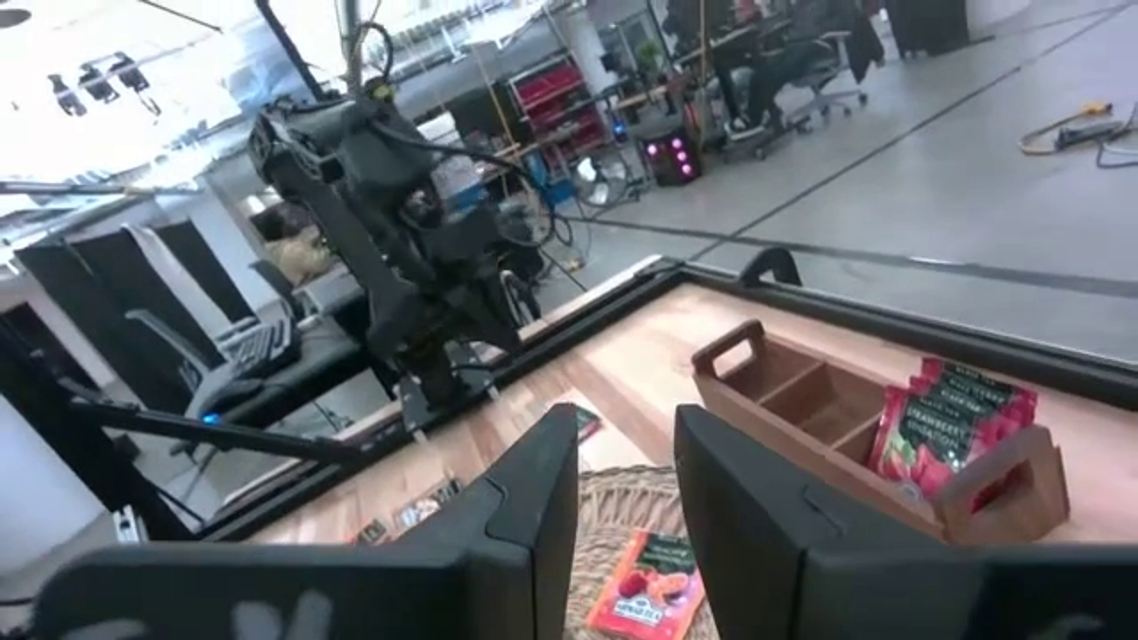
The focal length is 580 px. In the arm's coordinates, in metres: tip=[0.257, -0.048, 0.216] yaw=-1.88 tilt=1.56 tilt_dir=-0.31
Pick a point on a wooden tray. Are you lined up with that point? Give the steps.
Wooden tray: at (795, 400)
Going straight down, the gripper lands: below the picture
Error right in the picture ~ 0.087 m
Error up in the picture ~ 0.282 m
Picture right, in the arm's axes = (cos(yaw), sin(yaw)) = (cos(-1.88), sin(-1.88)) = (-0.304, -0.953)
Picture up, in the arm's axes = (-sin(yaw), cos(yaw)) = (0.953, -0.304)
Move = error right * picture right + error up * picture up = 0.087 * (-0.304, -0.953) + 0.282 * (0.953, -0.304) = (0.242, -0.169) m
New position = tip + move = (0.257, -0.048) + (0.242, -0.169) = (0.499, -0.217) m
Distance to move = sqrt(0.242**2 + (-0.169)**2) = 0.295 m
Lined up (within 0.02 m)? 0.295 >= 0.02, so no
